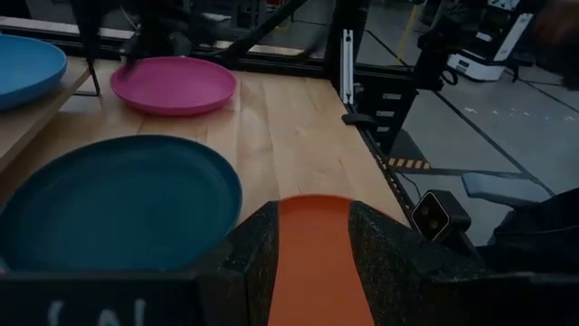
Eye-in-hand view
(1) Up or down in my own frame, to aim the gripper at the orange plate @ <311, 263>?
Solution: down
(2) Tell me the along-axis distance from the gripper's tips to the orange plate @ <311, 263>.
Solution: 134 millimeters
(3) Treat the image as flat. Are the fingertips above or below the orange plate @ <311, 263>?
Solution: above
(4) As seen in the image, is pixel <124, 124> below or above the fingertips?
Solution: above
